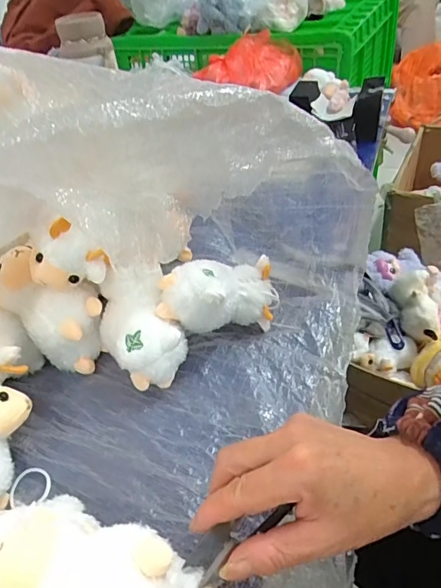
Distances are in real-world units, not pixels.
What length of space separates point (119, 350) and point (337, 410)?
18.7cm

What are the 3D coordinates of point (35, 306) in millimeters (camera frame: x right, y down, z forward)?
(-159, 11, 384)

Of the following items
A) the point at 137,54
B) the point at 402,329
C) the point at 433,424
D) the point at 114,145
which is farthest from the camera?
the point at 137,54

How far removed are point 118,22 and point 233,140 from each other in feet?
3.212

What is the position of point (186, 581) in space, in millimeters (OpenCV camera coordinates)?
(-18, 150, 233)

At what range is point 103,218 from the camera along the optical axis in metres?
0.319

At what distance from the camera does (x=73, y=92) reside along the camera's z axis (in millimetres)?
402

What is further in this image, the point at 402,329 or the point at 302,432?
the point at 402,329

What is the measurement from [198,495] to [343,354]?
0.182m

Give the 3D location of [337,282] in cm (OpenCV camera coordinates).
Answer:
(12.2, -1.2, 46.4)

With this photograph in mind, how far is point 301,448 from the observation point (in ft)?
0.785

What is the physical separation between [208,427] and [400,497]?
161mm

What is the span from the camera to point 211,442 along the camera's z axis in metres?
0.352

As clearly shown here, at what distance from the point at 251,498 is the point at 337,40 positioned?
0.957 m

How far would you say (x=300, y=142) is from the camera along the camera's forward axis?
37.0 centimetres

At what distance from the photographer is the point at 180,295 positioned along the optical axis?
37.2cm

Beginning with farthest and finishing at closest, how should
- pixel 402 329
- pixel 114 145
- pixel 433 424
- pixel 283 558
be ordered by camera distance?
pixel 402 329 → pixel 114 145 → pixel 433 424 → pixel 283 558

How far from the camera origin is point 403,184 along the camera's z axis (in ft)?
4.612

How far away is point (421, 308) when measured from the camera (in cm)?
78.0

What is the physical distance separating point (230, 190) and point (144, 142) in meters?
0.094

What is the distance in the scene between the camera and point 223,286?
15.20 inches

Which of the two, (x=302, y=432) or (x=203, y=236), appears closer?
(x=302, y=432)

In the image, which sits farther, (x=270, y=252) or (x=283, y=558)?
(x=270, y=252)
